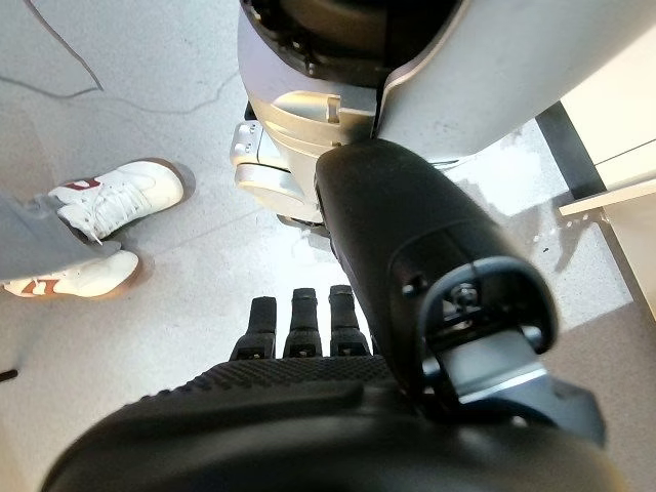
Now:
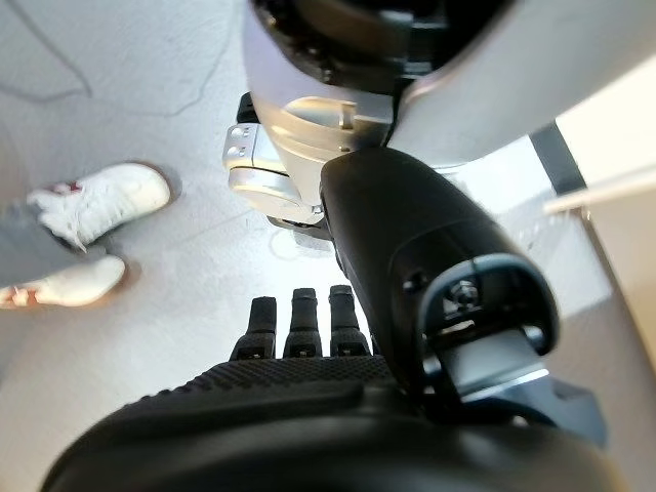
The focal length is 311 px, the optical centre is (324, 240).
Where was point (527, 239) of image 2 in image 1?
[542, 243]
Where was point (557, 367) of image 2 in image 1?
[574, 373]
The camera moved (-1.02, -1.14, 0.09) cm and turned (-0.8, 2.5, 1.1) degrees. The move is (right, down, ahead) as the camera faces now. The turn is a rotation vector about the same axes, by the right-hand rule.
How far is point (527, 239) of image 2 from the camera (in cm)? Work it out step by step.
In image 1: (542, 243)
Lens distortion: small
Without the rotation = (542, 243) rotated by (0.8, -2.5, -1.1) degrees = (522, 235)
Disparity in x = 522 - 527 = -5 px, too small to triangulate
Estimated depth ≈ 79.9 cm
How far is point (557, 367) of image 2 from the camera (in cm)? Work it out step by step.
In image 1: (574, 373)
Lens distortion: small
Without the rotation = (574, 373) rotated by (0.8, -2.5, -1.1) degrees = (553, 359)
Disparity in y = 359 - 367 = -8 px, too small to triangulate
Estimated depth ≈ 78.1 cm
